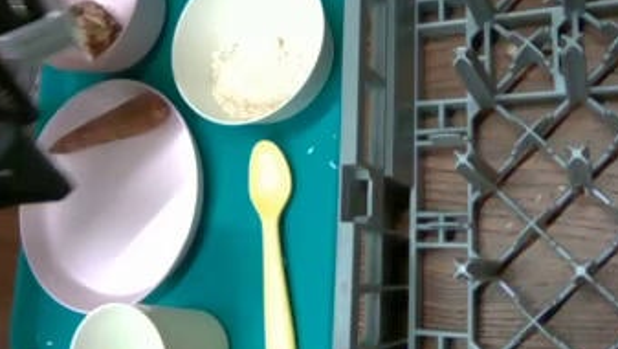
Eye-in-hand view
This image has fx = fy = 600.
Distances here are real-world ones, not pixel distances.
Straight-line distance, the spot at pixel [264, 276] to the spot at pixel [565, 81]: 9.1 inches.
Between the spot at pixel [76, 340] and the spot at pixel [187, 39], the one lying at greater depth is the spot at pixel [187, 39].
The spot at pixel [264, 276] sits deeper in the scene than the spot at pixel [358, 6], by 3.9 inches.
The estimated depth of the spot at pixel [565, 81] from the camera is 12.3 inches.
